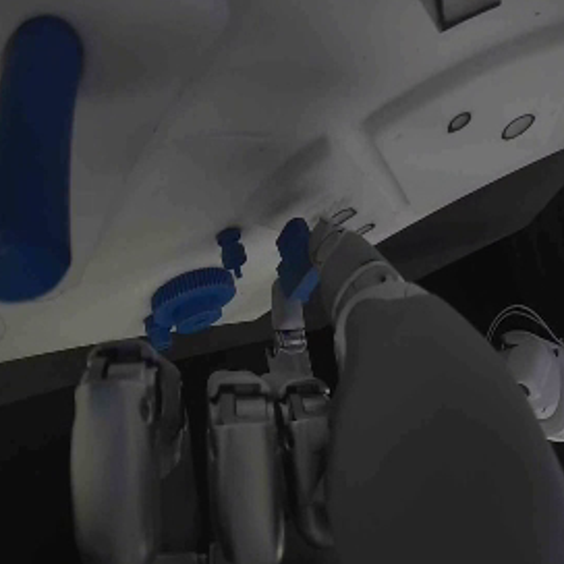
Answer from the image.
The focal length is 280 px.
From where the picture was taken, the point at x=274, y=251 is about 21.0 cm away.
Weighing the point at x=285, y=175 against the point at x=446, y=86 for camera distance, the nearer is the point at x=446, y=86.
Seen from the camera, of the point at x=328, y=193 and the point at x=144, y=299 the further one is the point at x=144, y=299.
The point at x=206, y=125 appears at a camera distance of 9.2 cm.
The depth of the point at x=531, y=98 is 9.6 cm.
